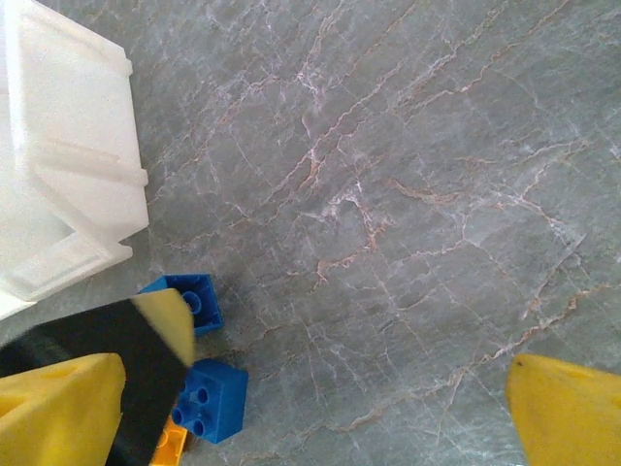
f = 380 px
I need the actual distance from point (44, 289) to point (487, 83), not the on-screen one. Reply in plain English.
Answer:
My estimate is 29 cm.
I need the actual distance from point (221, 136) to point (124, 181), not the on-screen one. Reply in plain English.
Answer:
My estimate is 7 cm.
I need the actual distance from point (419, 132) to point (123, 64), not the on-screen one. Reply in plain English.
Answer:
My estimate is 23 cm.
